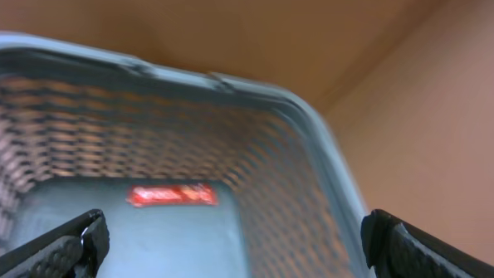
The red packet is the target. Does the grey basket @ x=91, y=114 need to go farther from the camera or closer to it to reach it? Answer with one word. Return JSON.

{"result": "farther"}

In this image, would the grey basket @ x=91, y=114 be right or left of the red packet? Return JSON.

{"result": "left"}

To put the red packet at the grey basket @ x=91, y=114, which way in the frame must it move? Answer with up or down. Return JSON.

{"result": "up"}

